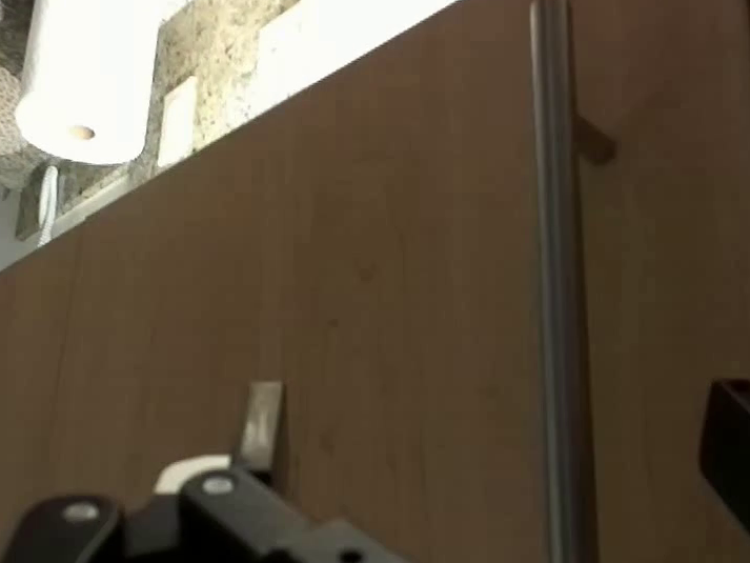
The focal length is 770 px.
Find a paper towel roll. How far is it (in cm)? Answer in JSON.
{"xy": [83, 102], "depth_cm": 96.6}
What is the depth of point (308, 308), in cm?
32.0
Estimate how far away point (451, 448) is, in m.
0.251
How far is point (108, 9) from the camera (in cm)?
99.4
